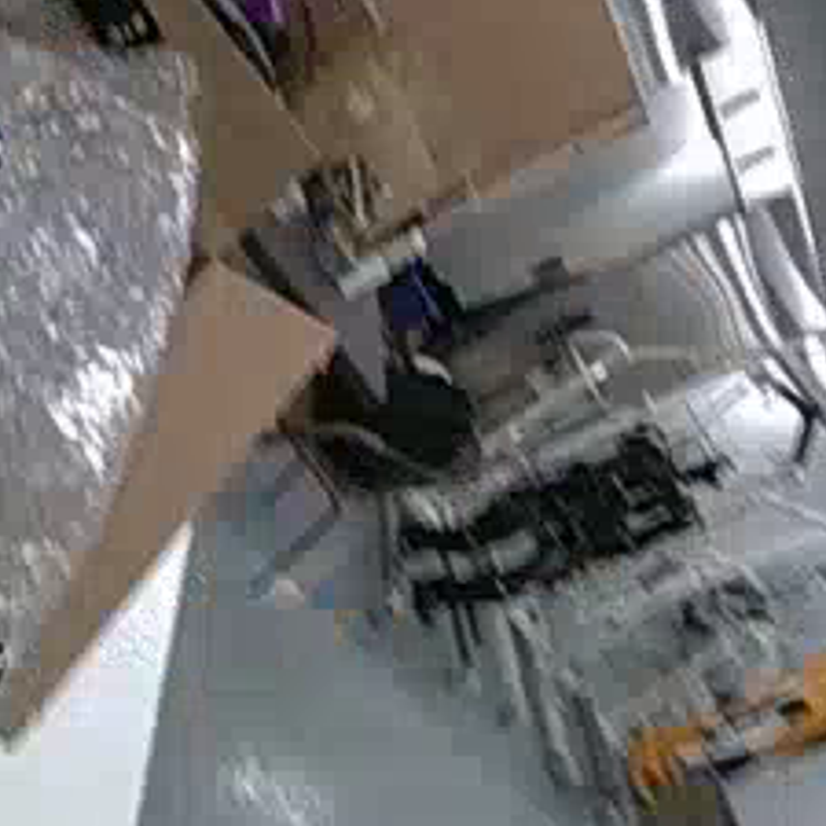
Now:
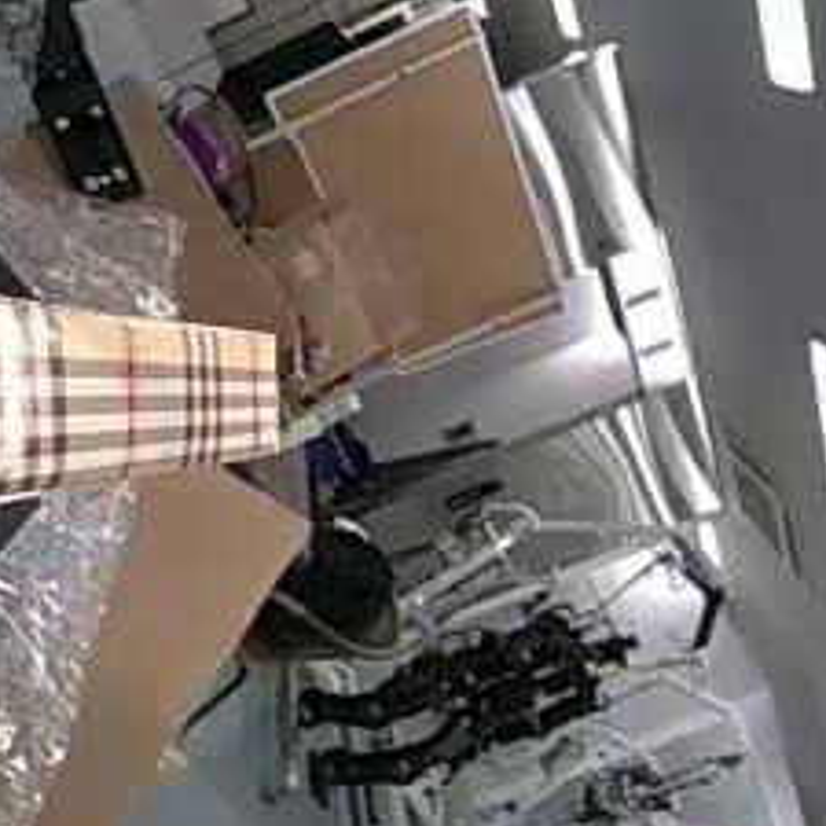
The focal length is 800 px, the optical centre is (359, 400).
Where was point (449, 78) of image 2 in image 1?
out of view
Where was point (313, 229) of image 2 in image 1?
[363, 64]
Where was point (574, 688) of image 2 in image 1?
[665, 507]
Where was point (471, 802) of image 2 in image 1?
[575, 621]
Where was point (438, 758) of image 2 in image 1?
[533, 576]
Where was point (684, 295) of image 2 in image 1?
[787, 94]
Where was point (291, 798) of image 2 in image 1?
[398, 622]
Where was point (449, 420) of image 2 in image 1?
[535, 255]
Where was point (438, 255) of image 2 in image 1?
[510, 77]
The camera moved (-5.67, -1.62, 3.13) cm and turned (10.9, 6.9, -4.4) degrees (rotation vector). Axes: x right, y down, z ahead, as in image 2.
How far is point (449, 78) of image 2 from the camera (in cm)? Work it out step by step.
Same point in image 1: out of view, so can't triangulate
Depth by eye ≈ 328.1 cm
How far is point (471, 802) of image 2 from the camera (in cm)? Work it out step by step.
Same point in image 1: (575, 621)
Lens distortion: small
Corrected for the turn = (575, 621) rotated by (-10.9, -6.9, 4.4) degrees = (462, 802)
Shift in x = 462 - 471 = -9 px, too small to triangulate
Depth by eye ≈ 464.2 cm
